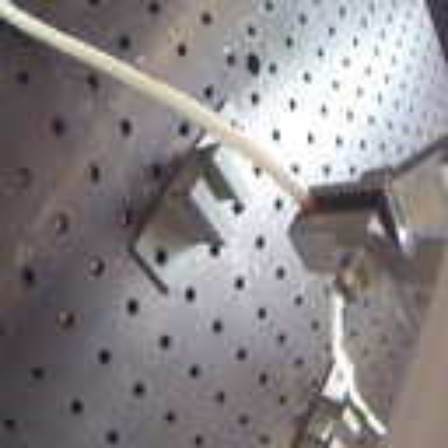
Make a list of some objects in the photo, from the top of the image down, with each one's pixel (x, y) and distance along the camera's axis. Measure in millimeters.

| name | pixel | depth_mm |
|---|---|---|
| gray metal bracket | [194, 211] | 180 |
| gray metal bracket | [330, 407] | 260 |

